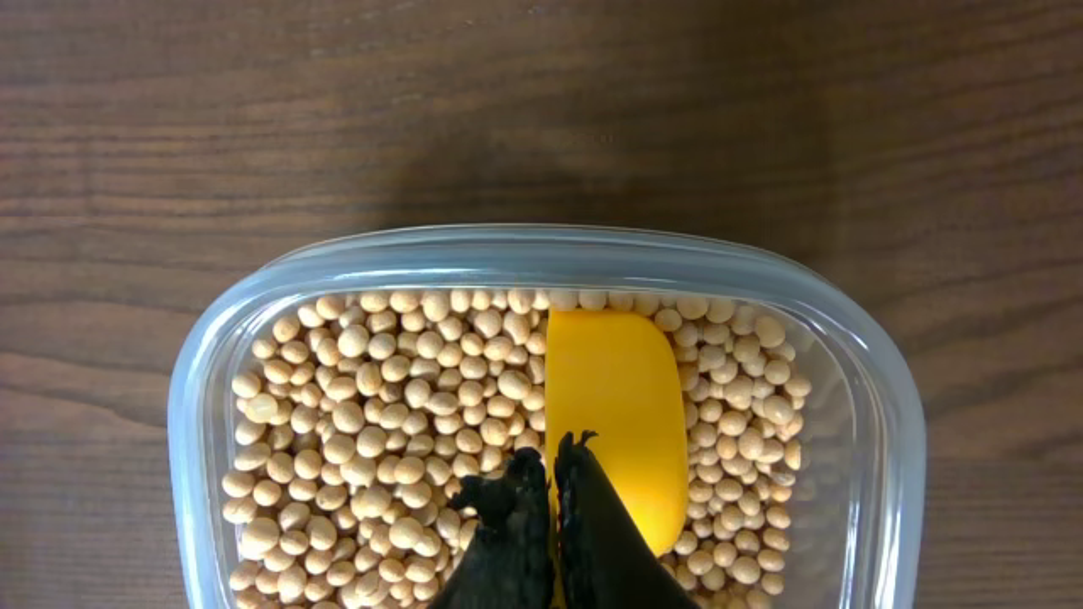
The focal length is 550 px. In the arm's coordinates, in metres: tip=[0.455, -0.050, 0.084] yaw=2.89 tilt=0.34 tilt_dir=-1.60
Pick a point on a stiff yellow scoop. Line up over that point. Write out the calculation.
Stiff yellow scoop: at (611, 366)
Spot straight below the gripper: (548, 434)
Error right in the image ≈ 0.014 m
Error up in the image ≈ 0.018 m
Image right, in the arm's axes = (cos(yaw), sin(yaw)) = (cos(2.89), sin(2.89)) = (-0.969, 0.249)
Image up, in the arm's axes = (-sin(yaw), cos(yaw)) = (-0.249, -0.969)
Move = error right × image right + error up × image up = 0.014 × (-0.969, 0.249) + 0.018 × (-0.249, -0.969) = (-0.018, -0.014) m
New position = tip + move = (0.455, -0.050) + (-0.018, -0.014) = (0.437, -0.064) m
Length of the move = √((-0.018)² + (-0.014)²) = 0.023 m
Already lined up (within 0.02 m)? 0.023 ≥ 0.02, so no
